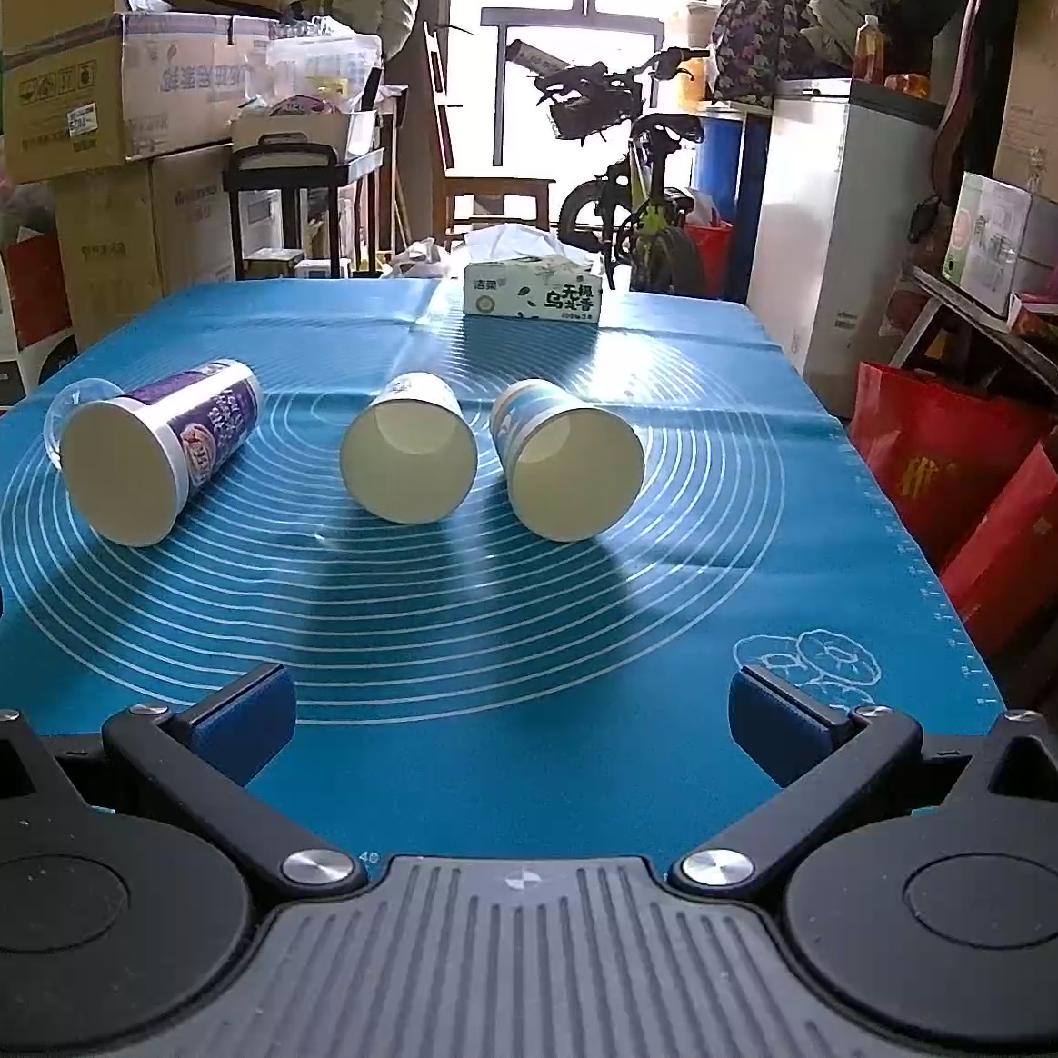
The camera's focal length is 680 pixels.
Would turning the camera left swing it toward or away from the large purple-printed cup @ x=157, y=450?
toward
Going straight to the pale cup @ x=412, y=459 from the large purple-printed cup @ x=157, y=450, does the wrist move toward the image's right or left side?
right
